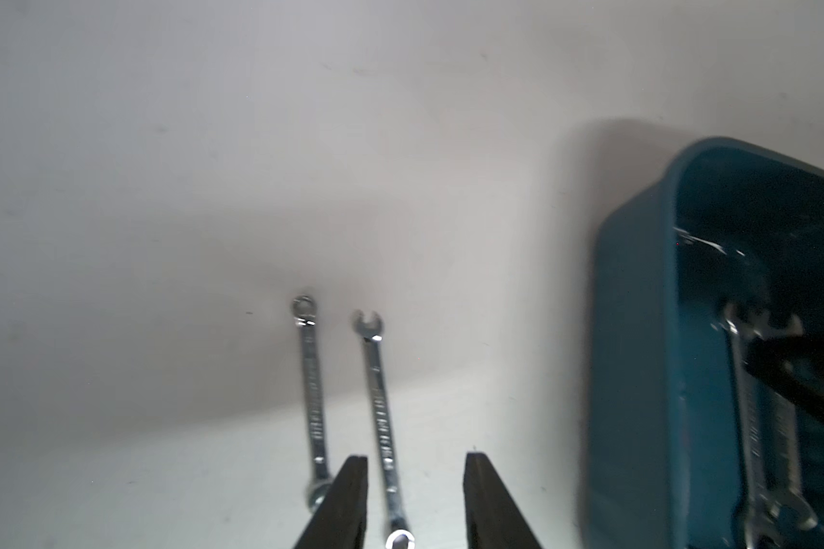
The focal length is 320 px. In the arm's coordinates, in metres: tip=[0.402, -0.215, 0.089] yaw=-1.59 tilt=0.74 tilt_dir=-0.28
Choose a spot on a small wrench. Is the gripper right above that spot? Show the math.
Small wrench: pixel (381, 425)
Going straight down, the gripper lands at: (387, 425)
Error right in the image ≈ -0.003 m
Error up in the image ≈ 0.000 m
Image right, in the arm's axes = (cos(yaw), sin(yaw)) = (cos(-1.59), sin(-1.59)) = (-0.019, -1.000)
Image up, in the arm's axes = (-sin(yaw), cos(yaw)) = (1.000, -0.019)
Move = error right × image right + error up × image up = -0.003 × (-0.019, -1.000) + 0.000 × (1.000, -0.019) = (0.000, 0.003) m
Goal = tip + move = (0.402, -0.215) + (0.000, 0.003) = (0.402, -0.212) m
Length of the move = √(0.000² + 0.003²) = 0.003 m
Lined up (within 0.02 m)? 0.003 < 0.02, so yes
